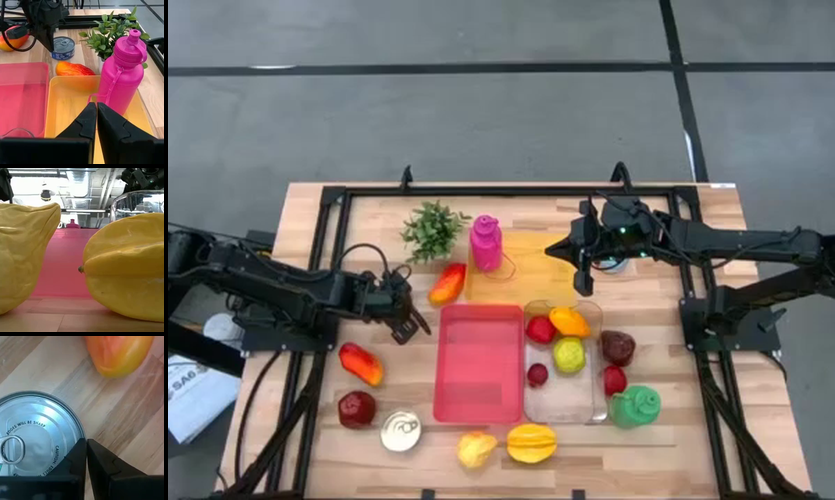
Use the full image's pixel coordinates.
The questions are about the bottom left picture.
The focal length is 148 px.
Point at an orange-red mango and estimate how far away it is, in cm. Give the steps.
Position in the image: (118, 353)
Edges: (90, 356), (146, 356)
Size in pixels = 146 − 90 = 56 px
Physical size ≈ 3.9 cm
Depth = focal length × physical size ÷ size in pixels = 148 × 3.9 ÷ 56 = 10.3 cm
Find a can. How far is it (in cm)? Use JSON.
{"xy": [25, 443], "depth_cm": 11.5}
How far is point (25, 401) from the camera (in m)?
0.12
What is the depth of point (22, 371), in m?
0.14
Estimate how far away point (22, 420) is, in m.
0.12
